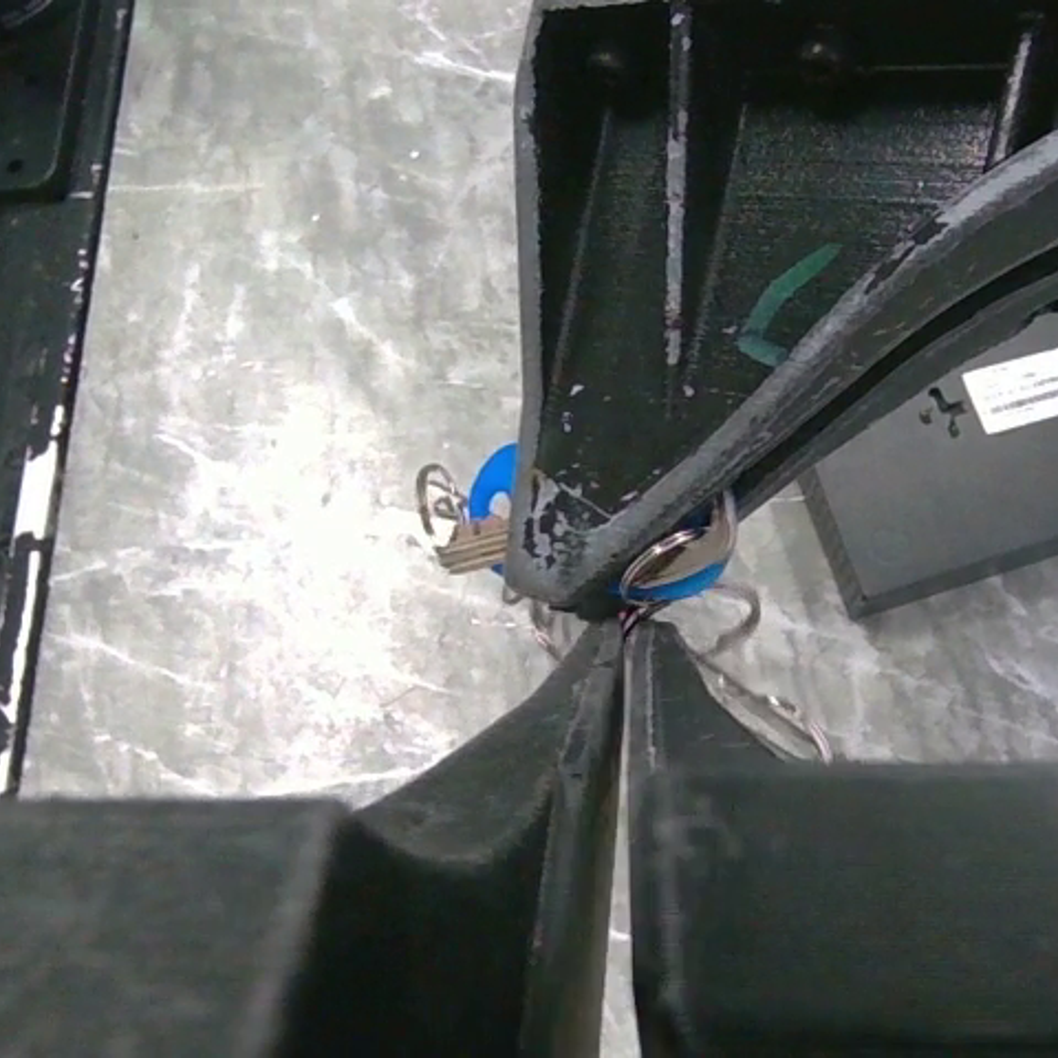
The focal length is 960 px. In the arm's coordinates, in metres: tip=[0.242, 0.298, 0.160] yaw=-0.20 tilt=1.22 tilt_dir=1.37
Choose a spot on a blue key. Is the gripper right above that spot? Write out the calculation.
Blue key: pixel (483, 490)
Where the gripper would land: (656, 755)
Offset right in the image: about -0.024 m
Offset up in the image: about 0.025 m
Image right, in the arm's axes = (cos(yaw), sin(yaw)) = (cos(-0.20), sin(-0.20)) = (0.980, -0.199)
Image up, in the arm's axes = (-sin(yaw), cos(yaw)) = (0.199, 0.980)
Move = offset right * image right + offset up * image up = -0.024 * (0.980, -0.199) + 0.025 * (0.199, 0.980) = (-0.019, 0.029) m
Goal = tip + move = (0.242, 0.298) + (-0.019, 0.029) = (0.223, 0.327) m
Length of the move = sqrt((-0.019)^2 + 0.029^2) = 0.035 m
Lined up (within 0.02 m)? 0.035 >= 0.02, so no
